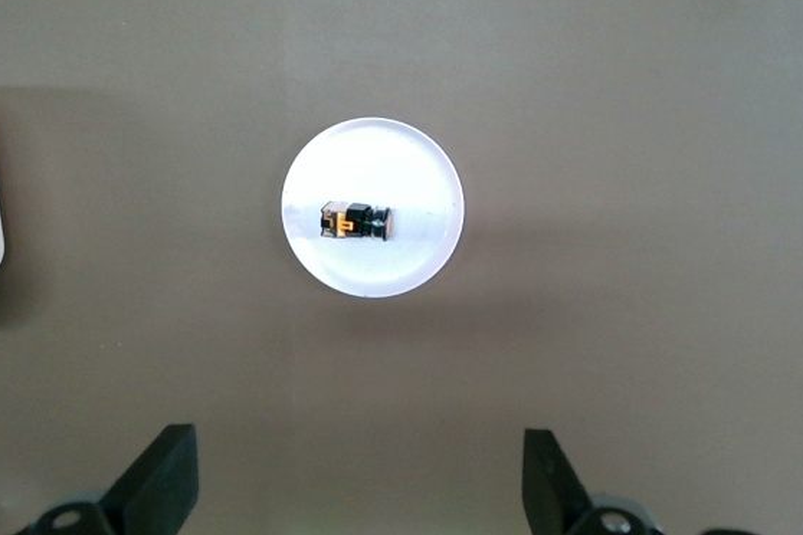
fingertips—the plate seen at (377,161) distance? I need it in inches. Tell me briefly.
17.0 inches.
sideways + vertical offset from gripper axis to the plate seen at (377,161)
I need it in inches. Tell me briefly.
The gripper should go 0.4 inches left and 3.6 inches up.
